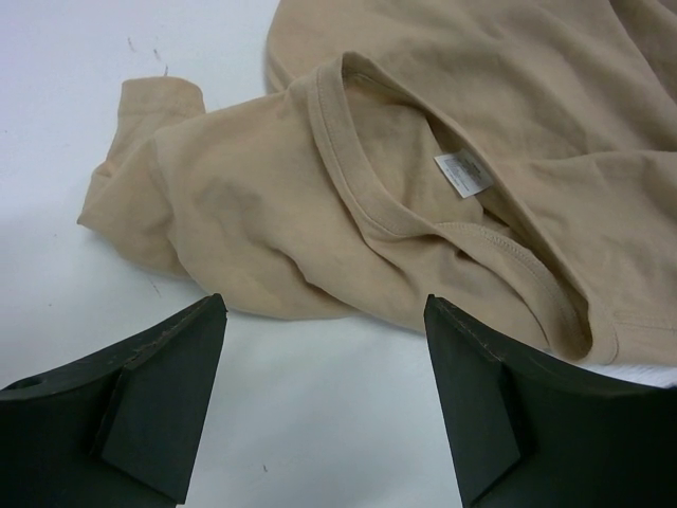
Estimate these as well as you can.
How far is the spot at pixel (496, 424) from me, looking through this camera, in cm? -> About 8.4 centimeters
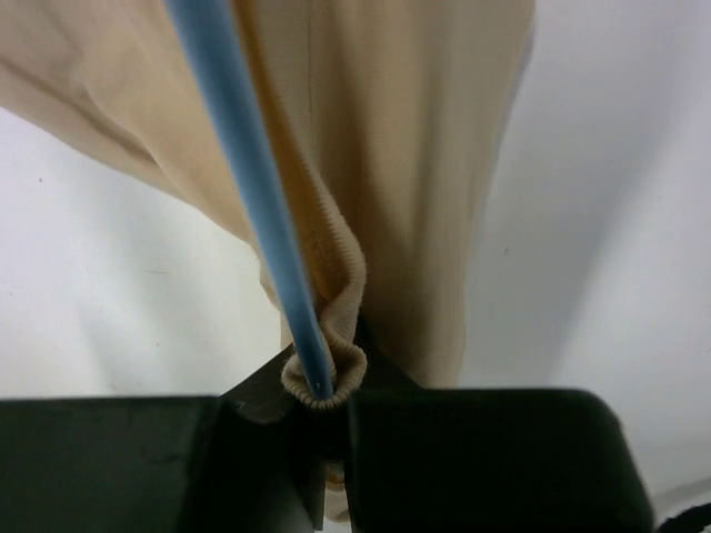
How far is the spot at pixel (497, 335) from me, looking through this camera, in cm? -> About 21.7 centimeters
